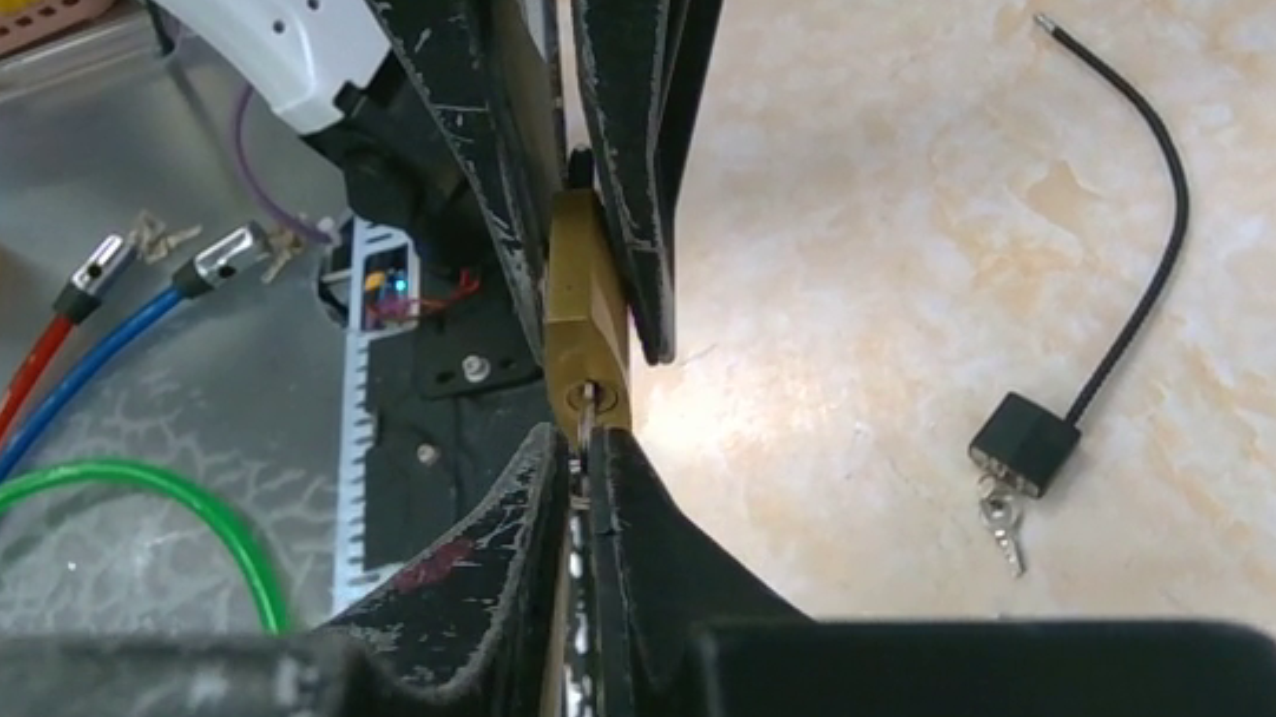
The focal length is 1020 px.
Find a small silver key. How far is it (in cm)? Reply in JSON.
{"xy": [996, 505], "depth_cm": 42.4}
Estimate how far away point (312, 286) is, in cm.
60.0
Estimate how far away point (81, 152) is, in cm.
73.7
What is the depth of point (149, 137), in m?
0.72
